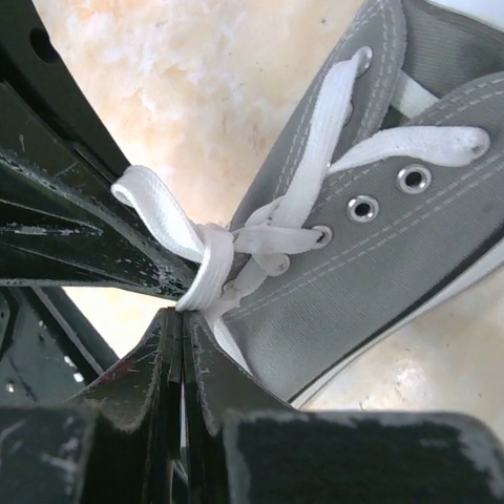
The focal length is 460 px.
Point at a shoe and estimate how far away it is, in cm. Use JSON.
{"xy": [460, 130], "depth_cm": 11.7}
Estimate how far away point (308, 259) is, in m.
0.15
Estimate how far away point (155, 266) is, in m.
0.14
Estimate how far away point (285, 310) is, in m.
0.16
